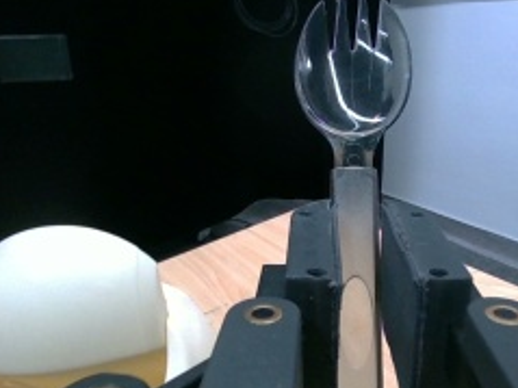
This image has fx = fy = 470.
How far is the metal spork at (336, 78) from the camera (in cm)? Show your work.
Actual span ≈ 2.5 cm
Opposite edges: (295, 78), (410, 78)
Span in the image = 410 - 295 = 115 px
Distance = focal length · actual span / span in the image = 470 · 2.5 / 115 = 10.2 cm
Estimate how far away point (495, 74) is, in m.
1.52
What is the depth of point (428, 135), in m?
1.79
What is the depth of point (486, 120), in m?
1.60
